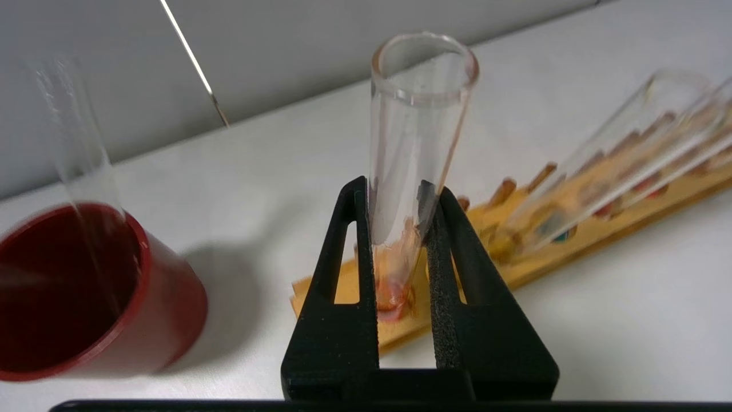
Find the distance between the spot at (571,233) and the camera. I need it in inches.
6.9 inches
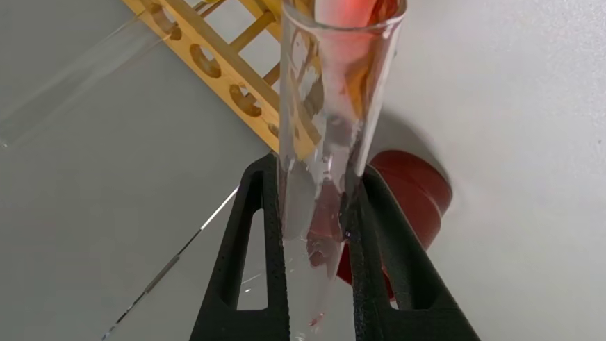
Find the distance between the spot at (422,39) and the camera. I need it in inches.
10.2 inches
